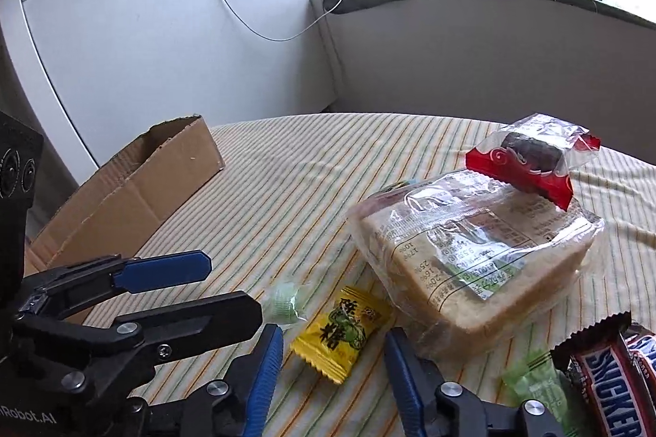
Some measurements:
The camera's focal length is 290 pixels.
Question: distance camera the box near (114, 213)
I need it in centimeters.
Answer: 19.8 centimeters

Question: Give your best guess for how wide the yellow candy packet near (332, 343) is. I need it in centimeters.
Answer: 2.3 centimeters

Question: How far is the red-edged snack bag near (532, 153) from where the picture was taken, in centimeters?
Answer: 9.7 centimeters

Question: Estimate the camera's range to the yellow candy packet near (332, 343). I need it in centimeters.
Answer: 12.0 centimeters

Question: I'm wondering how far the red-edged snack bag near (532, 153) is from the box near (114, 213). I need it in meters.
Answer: 0.290 meters

